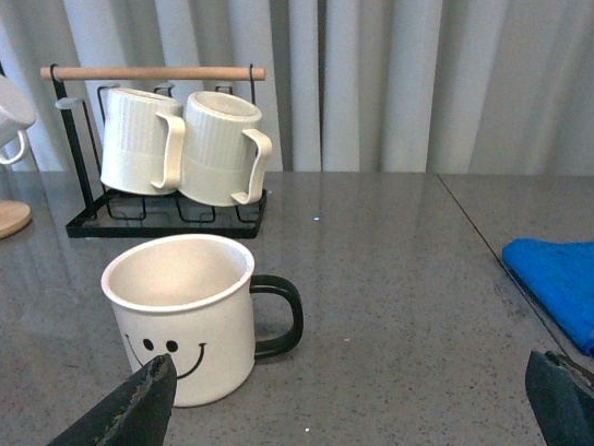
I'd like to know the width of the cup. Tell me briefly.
It's about 110 mm across.
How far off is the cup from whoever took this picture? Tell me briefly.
It's about 246 mm away.
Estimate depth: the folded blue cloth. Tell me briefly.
It's 379 mm away.
